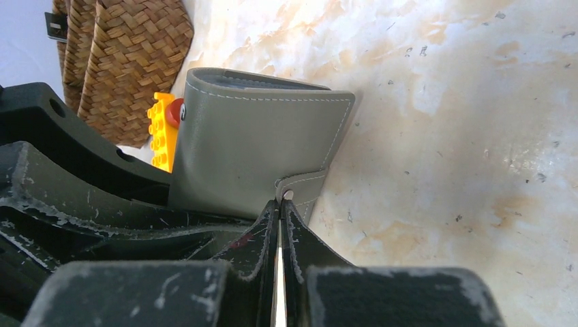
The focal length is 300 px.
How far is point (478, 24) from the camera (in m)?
0.113
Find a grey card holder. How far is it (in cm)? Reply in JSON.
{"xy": [262, 127], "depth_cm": 12.3}
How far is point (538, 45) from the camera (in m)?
0.101
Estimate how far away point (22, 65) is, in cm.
46.4
